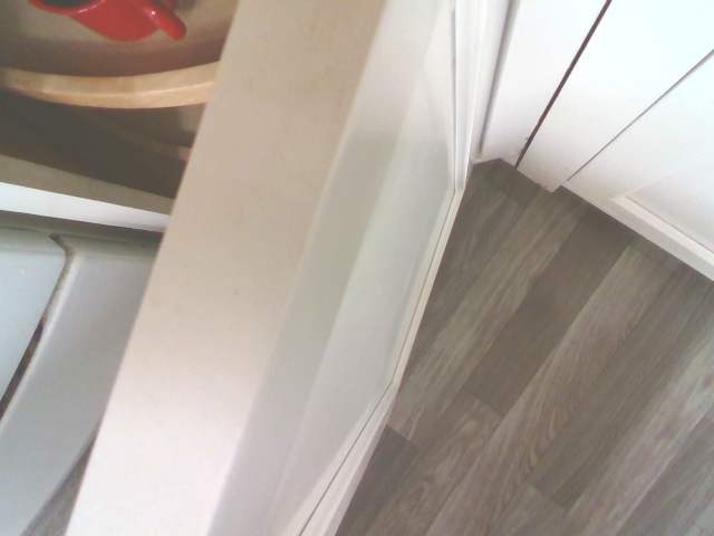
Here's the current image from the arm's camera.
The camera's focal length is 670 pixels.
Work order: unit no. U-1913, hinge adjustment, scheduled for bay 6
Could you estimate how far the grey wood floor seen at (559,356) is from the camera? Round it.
Somewhere near 33 inches.
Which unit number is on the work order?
The unit number is U-1913.
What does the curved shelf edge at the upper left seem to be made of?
It seems to be made of light-coloured wood.
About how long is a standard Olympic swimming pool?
50 metres
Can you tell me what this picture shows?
It shows a close, tilted view of white cabinetry, with an open door in front of a curved wooden shelf holding something red, above a grey wood-look floor.
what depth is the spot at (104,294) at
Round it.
Close to 28 inches.
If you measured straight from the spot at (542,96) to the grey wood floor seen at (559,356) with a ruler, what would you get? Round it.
Just about 17 inches.
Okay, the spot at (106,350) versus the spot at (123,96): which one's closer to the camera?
The closer one is the spot at (123,96).
